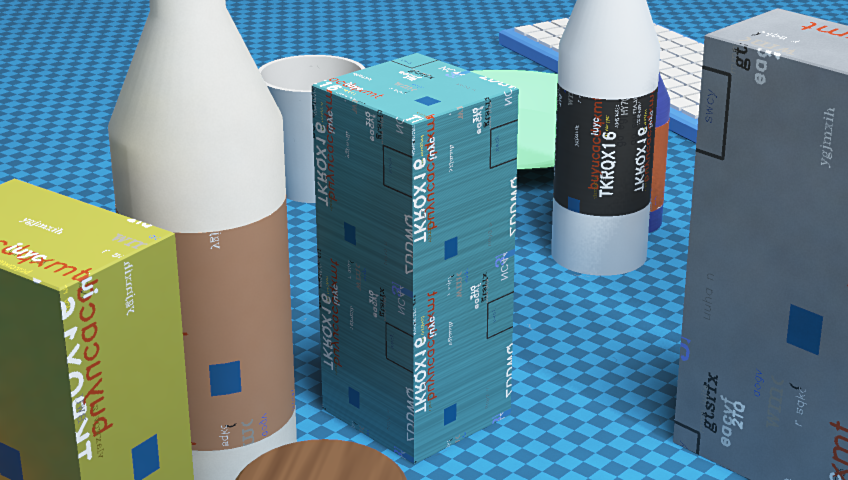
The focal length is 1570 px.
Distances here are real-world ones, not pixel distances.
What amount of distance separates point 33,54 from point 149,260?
785 millimetres

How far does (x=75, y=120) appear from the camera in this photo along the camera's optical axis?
1.205 metres

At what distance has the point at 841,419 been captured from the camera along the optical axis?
0.713 meters

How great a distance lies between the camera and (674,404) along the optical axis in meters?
0.829

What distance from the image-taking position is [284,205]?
2.302 feet

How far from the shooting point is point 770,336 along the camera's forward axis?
0.728 m

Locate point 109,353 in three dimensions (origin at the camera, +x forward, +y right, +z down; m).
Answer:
(0.609, -0.122, 0.044)

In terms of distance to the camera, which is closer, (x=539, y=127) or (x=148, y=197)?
(x=148, y=197)

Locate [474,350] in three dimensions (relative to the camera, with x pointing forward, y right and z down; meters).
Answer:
(0.782, 0.025, 0.055)

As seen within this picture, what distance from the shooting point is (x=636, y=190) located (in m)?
0.947

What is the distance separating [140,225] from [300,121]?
16.19 inches

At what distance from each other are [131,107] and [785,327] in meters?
0.310

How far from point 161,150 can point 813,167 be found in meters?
0.280

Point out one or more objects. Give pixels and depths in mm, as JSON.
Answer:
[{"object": "box", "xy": [416, 250], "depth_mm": 728}]

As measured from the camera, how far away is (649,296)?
940 mm

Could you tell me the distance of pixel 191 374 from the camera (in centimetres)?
70.1

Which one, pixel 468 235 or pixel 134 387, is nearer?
pixel 134 387

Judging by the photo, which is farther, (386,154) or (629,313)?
(629,313)
